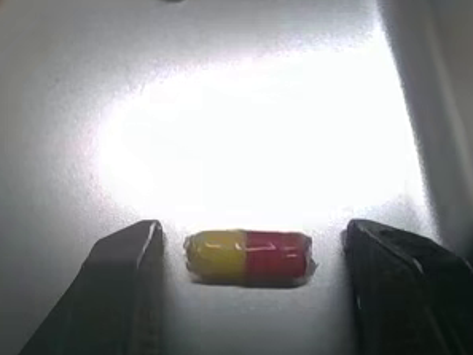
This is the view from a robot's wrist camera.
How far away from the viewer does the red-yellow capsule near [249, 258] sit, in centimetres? 10.2
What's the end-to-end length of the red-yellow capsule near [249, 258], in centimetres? 2.1
